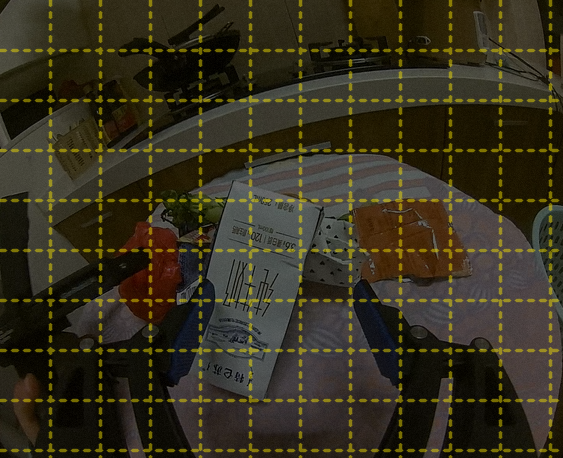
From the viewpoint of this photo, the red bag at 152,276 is 17.5 centimetres away.
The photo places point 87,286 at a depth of 11.9 centimetres.
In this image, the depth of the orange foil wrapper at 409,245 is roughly 18.5 centimetres.
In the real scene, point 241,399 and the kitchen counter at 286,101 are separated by 35.3 centimetres, point to point.
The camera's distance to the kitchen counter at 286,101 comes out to 30.6 centimetres.
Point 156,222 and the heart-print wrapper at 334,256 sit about 29.7 centimetres from each other.
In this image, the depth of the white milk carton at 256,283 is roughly 13.4 centimetres.
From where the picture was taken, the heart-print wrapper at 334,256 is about 16.9 centimetres away.
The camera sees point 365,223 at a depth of 20.9 centimetres.
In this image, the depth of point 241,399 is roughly 14.9 centimetres.
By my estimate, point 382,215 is 20.6 centimetres from the camera.
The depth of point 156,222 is 34.5 centimetres.
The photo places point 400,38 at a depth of 45.4 centimetres.
